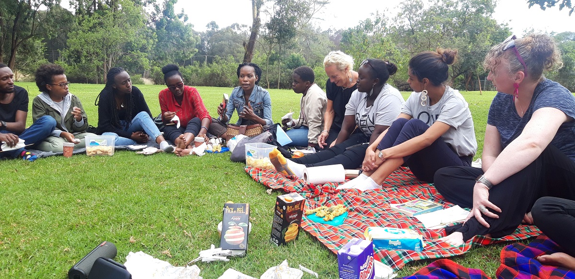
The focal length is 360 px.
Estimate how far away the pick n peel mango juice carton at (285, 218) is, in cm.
215.2
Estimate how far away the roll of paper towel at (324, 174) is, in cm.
334.0
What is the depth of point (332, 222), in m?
2.62
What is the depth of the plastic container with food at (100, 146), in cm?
450.4
